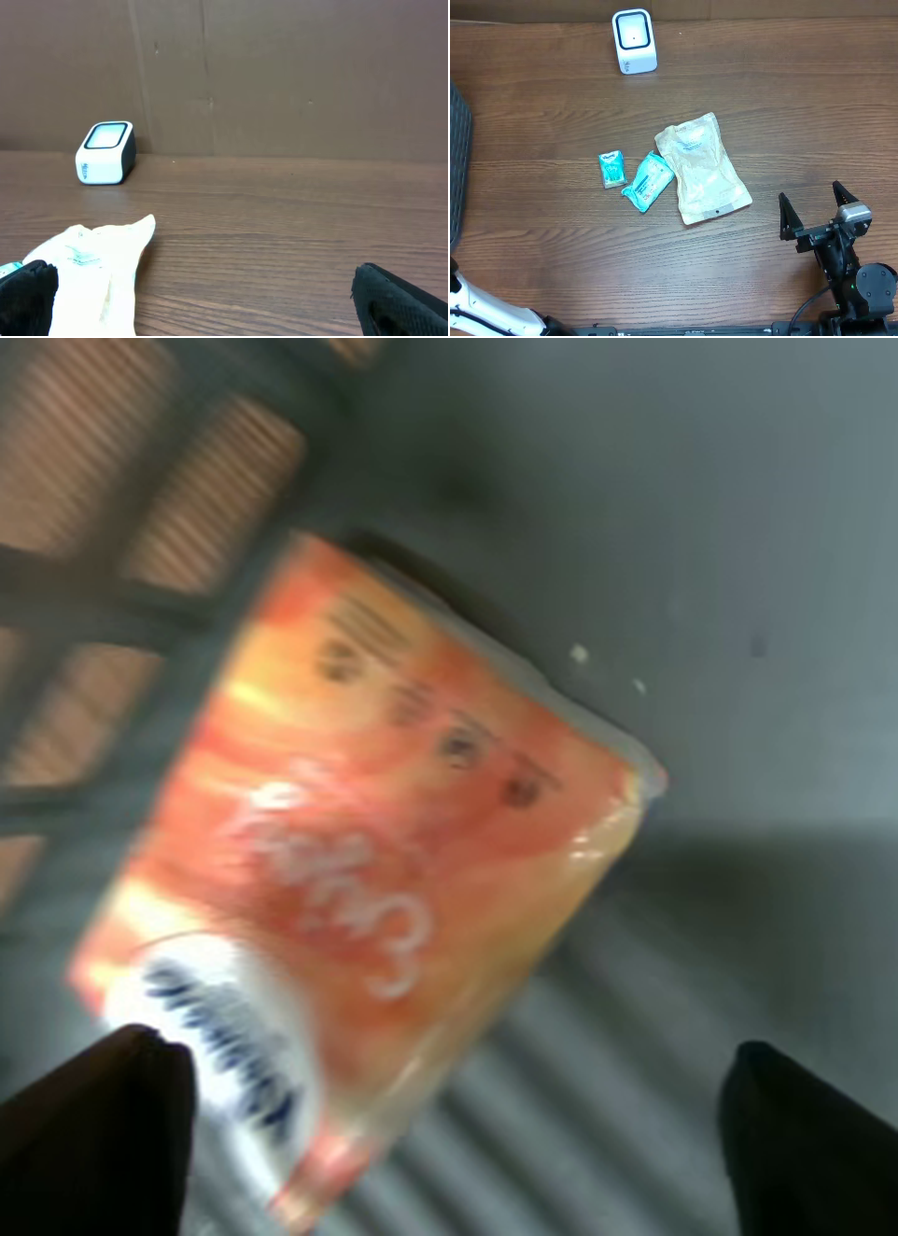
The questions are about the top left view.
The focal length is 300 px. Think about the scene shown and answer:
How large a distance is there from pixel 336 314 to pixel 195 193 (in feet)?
0.941

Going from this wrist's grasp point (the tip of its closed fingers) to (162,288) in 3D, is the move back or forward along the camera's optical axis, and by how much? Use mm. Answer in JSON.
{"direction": "forward", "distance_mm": 233}

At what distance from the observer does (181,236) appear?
1.342ft

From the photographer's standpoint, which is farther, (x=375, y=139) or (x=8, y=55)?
(x=8, y=55)

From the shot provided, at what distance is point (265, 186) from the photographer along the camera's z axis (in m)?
0.518

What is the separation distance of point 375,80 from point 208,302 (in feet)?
1.495

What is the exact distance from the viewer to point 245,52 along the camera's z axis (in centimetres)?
55.5

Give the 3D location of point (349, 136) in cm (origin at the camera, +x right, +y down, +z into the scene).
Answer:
(23.6, -5.9, 58.0)

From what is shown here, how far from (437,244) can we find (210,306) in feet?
0.922

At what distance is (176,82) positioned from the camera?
0.607 m

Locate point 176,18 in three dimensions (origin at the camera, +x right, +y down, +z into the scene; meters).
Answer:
(-0.090, -0.278, 0.555)

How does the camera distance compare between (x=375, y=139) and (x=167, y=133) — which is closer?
(x=375, y=139)

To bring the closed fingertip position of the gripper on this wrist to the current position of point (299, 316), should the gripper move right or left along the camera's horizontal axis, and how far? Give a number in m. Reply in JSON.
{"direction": "right", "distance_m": 0.076}

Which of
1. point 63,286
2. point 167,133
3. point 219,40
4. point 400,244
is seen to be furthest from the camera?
point 167,133

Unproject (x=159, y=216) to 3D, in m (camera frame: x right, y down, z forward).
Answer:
(-0.099, 0.073, 0.456)

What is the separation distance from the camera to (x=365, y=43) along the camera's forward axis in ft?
1.672

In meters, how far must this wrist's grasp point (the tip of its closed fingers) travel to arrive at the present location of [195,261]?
0.283

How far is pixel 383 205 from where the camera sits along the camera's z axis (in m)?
0.447

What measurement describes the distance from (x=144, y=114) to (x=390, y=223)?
50.2 centimetres

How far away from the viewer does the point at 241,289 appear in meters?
0.324

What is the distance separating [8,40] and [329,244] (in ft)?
2.550

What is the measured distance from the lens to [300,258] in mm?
361

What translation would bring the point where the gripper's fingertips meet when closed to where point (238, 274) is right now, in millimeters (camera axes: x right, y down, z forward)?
(20, 85, 248)

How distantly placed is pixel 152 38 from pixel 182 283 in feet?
1.515

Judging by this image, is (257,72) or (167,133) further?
(167,133)

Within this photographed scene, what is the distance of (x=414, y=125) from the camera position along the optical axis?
547 mm

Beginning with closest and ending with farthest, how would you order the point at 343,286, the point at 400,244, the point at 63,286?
the point at 63,286, the point at 343,286, the point at 400,244
